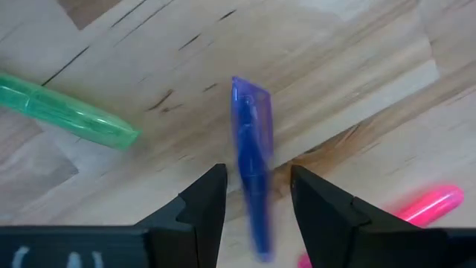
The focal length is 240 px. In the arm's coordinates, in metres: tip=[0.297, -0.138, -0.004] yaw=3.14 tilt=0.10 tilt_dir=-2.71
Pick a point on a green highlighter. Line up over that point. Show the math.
Green highlighter: pixel (67, 112)
Going straight down, the gripper lands at: (262, 178)
Gap right in the image ≈ -0.075 m
Gap up in the image ≈ 0.034 m
Image right, in the arm's axes = (cos(yaw), sin(yaw)) = (cos(3.14), sin(3.14)) = (-1.000, 0.002)
Image up, in the arm's axes = (-sin(yaw), cos(yaw)) = (-0.002, -1.000)
Move = gap right × image right + gap up × image up = -0.075 × (-1.000, 0.002) + 0.034 × (-0.002, -1.000) = (0.075, -0.034) m
New position = tip + move = (0.297, -0.138) + (0.075, -0.034) = (0.372, -0.172) m
Length of the move = √(0.075² + (-0.034)²) = 0.082 m
Lined up before moving (within 0.02 m)? 0.082 ≥ 0.02, so no
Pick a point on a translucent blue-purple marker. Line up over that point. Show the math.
Translucent blue-purple marker: pixel (251, 149)
Going straight down, the gripper lands at: (262, 178)
Gap right in the image ≈ -0.007 m
Gap up in the image ≈ 0.020 m
Image right, in the arm's axes = (cos(yaw), sin(yaw)) = (cos(3.14), sin(3.14)) = (-1.000, 0.002)
Image up, in the arm's axes = (-sin(yaw), cos(yaw)) = (-0.002, -1.000)
Move = gap right × image right + gap up × image up = -0.007 × (-1.000, 0.002) + 0.020 × (-0.002, -1.000) = (0.007, -0.020) m
New position = tip + move = (0.297, -0.138) + (0.007, -0.020) = (0.304, -0.158) m
Length of the move = √(0.007² + (-0.020)²) = 0.021 m
Lined up before moving (within 0.02 m)? 0.021 ≥ 0.02, so no
